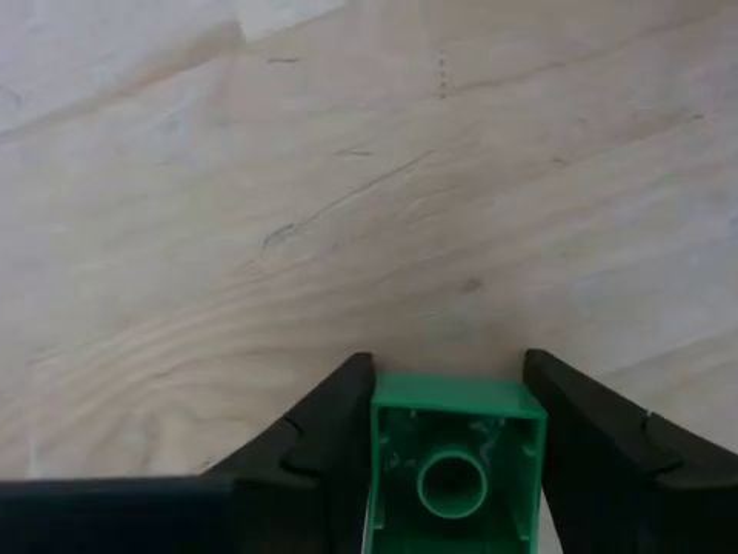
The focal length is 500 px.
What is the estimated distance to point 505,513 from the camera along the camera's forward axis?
0.092 m

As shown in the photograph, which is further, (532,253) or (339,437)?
(532,253)

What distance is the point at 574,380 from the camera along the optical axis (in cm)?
8.6

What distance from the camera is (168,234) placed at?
110mm

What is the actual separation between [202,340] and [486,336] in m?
0.063

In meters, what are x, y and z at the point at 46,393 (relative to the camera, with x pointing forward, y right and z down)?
(0.117, -0.074, 0.027)

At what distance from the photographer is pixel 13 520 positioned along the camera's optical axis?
0.120ft

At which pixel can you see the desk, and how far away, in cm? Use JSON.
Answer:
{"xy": [209, 231], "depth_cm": 11.0}

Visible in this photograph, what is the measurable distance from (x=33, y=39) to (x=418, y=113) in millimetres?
82

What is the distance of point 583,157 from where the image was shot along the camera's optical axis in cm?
10.1

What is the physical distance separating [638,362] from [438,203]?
56 millimetres

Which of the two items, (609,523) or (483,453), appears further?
(483,453)

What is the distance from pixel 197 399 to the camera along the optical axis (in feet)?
0.376

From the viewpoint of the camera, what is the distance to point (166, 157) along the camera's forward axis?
10.8 cm

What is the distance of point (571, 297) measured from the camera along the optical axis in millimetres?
105

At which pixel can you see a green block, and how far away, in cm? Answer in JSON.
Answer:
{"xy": [451, 471], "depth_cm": 9.4}

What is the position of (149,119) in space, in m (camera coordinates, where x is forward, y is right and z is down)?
(0.107, -0.046, -0.033)

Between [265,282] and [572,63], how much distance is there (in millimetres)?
79

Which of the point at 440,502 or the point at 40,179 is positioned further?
the point at 40,179
